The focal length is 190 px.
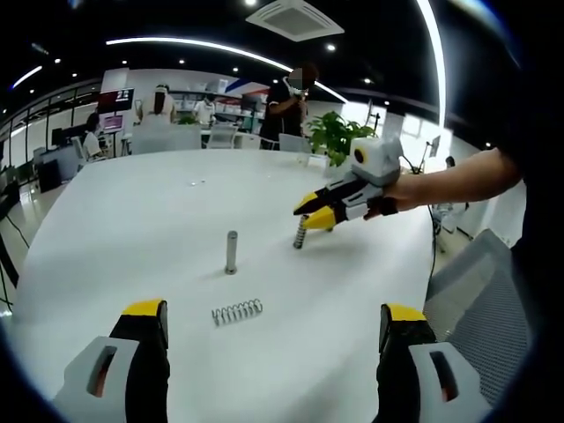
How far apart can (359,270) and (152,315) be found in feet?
0.934

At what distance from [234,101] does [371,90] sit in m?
3.791

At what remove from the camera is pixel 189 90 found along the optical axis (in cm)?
357.8

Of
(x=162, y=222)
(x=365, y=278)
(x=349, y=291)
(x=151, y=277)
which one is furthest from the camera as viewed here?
(x=162, y=222)

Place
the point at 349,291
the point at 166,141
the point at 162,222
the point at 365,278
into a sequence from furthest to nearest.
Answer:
the point at 166,141 → the point at 162,222 → the point at 365,278 → the point at 349,291

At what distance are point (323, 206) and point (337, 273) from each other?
10.7cm

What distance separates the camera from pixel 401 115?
12.195ft

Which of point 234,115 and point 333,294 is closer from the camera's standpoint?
point 333,294

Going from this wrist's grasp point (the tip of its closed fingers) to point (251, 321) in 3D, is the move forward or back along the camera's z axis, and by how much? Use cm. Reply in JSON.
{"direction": "forward", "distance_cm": 5.3}

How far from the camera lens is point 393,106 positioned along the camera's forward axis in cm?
377.5

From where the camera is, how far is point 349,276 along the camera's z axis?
0.257 m

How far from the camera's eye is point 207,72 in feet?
11.862

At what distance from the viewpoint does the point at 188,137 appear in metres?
1.002

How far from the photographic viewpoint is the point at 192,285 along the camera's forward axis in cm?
19.2

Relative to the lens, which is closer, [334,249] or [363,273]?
[363,273]

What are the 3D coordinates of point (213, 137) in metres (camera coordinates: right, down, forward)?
(-1.045, -1.322, 2.679)

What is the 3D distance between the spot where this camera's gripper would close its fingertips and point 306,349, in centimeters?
7.8

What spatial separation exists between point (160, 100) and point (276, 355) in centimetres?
251.6

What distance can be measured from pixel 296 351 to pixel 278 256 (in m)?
0.147

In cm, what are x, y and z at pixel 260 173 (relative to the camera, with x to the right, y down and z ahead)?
(-6.9, -17.6, 69.9)

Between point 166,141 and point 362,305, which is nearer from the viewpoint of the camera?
point 362,305

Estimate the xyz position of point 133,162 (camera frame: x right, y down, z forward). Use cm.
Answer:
(-64.7, -25.2, 62.0)

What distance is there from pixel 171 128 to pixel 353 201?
112.7 cm

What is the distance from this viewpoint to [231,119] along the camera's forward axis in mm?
4434

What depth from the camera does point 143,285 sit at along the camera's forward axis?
166 mm

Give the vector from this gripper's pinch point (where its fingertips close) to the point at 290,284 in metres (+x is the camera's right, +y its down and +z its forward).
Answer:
(0.012, 0.024, 0.111)

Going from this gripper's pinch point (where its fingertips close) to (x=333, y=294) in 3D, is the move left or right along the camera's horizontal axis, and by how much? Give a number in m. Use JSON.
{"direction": "right", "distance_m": 0.067}
